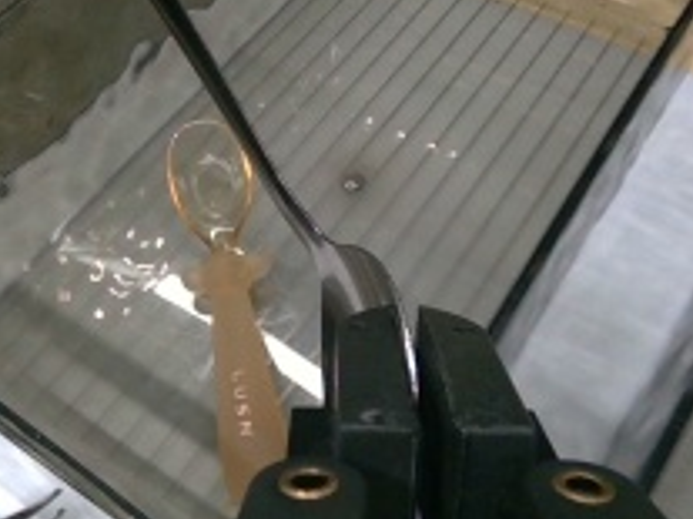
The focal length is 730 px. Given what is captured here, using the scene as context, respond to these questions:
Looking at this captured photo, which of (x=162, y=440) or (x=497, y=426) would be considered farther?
(x=162, y=440)

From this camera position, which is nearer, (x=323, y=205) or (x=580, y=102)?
(x=323, y=205)

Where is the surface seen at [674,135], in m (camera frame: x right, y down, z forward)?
(0.114, -0.043, 0.259)

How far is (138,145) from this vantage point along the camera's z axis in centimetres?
26.3

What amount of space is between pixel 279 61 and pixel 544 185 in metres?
0.11

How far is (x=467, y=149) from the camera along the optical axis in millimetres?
258

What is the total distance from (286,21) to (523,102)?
0.10 metres

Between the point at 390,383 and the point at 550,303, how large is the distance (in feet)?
0.50

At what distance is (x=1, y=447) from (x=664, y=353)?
195mm

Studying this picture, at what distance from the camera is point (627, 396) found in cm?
20.8

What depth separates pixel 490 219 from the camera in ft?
0.79

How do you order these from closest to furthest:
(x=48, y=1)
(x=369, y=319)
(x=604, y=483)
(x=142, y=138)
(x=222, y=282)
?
(x=604, y=483), (x=369, y=319), (x=48, y=1), (x=222, y=282), (x=142, y=138)

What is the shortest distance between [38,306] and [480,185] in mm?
150

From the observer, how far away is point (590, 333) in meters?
0.22

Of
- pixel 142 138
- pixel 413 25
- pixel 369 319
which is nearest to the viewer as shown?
pixel 369 319

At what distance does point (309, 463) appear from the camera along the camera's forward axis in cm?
7.2

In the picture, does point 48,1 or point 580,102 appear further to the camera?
point 580,102

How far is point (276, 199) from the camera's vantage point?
0.24 m

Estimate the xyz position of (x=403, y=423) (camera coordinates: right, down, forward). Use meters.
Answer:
(0.006, 0.017, 0.076)

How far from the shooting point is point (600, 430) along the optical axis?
0.665ft

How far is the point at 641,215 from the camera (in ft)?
0.79

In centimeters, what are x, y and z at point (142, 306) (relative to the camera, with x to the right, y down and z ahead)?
(-6.5, 1.5, 22.9)

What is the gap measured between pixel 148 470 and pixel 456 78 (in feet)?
0.58
